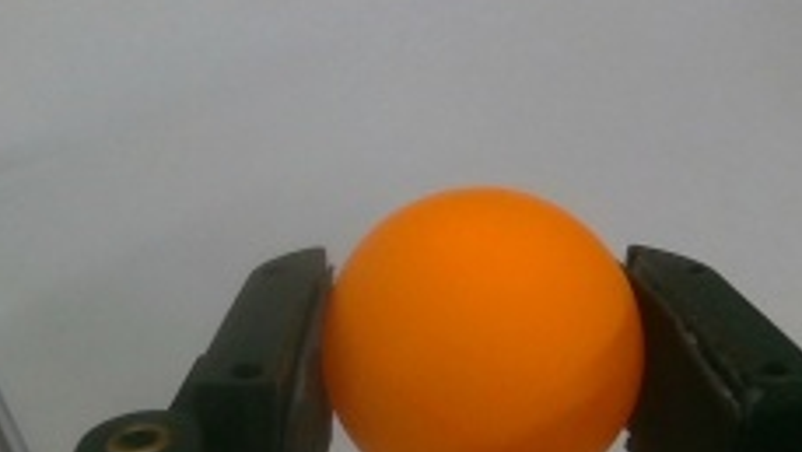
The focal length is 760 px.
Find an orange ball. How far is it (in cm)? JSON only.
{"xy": [481, 345], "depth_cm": 7.2}
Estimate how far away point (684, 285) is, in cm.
8.6
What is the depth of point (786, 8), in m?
0.37
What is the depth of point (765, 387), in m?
0.07
